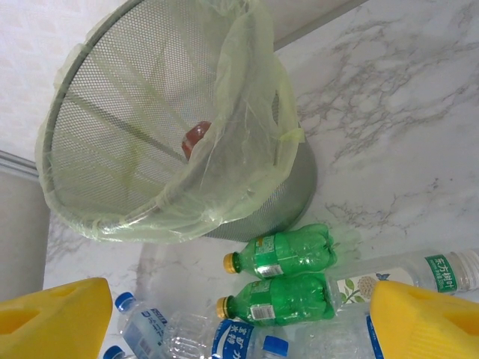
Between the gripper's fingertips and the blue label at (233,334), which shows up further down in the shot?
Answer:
The blue label at (233,334).
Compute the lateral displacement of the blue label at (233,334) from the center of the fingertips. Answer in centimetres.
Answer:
Left by 1.0 cm.
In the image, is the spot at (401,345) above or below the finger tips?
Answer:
Below.
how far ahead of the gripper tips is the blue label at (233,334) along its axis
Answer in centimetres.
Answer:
19.7 cm.
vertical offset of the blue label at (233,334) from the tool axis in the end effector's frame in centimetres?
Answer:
Down by 27.1 cm.
